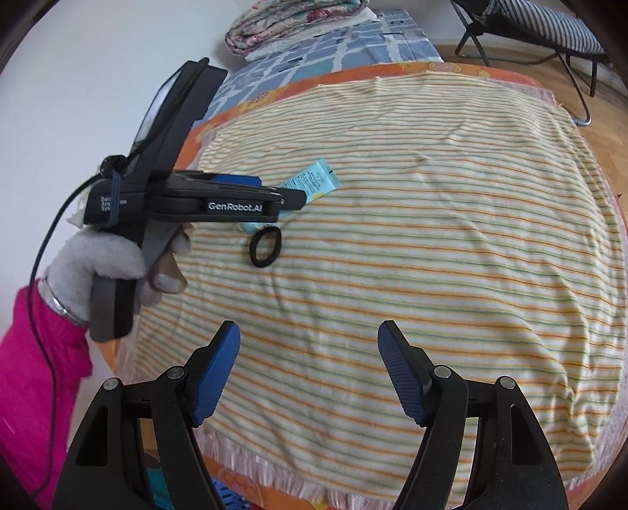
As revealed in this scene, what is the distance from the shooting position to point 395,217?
0.592ft

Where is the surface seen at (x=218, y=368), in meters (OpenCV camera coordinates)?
(-0.036, 0.043, 0.085)

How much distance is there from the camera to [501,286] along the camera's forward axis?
0.408 feet

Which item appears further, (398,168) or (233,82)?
(233,82)

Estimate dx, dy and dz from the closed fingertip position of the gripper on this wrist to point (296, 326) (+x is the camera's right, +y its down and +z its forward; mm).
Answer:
(-10, 13, 46)

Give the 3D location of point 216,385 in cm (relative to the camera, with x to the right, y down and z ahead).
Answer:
(-3.6, 4.9, 8.1)

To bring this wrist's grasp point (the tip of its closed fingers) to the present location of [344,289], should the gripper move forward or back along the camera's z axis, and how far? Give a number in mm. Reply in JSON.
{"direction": "forward", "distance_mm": 44}

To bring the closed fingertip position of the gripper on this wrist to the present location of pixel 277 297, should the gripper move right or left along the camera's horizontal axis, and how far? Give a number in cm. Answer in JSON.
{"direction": "left", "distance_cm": 2.7}

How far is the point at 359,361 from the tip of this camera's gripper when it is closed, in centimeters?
4.7

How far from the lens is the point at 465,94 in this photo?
0.667 ft

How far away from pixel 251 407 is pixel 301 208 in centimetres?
17.4

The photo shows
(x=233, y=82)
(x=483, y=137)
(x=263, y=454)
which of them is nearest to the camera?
(x=263, y=454)

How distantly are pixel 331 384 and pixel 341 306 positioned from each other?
56 millimetres

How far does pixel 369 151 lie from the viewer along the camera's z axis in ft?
0.724

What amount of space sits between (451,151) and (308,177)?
14.3 centimetres

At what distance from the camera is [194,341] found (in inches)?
8.32

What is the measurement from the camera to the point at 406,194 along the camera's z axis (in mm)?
185

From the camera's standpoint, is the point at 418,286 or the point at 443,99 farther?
the point at 443,99

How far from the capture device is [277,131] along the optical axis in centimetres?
30.4

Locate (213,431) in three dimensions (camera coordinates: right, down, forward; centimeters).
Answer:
(-8.8, 15.7, 16.9)

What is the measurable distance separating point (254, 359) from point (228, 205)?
0.392 ft

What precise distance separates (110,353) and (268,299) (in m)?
0.387

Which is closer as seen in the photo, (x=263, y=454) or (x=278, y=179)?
(x=263, y=454)

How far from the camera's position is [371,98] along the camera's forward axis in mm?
260

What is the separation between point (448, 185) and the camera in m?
0.171

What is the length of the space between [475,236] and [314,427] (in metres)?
0.177

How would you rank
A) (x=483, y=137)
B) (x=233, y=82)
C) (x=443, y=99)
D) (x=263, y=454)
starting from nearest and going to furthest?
(x=263, y=454)
(x=483, y=137)
(x=443, y=99)
(x=233, y=82)
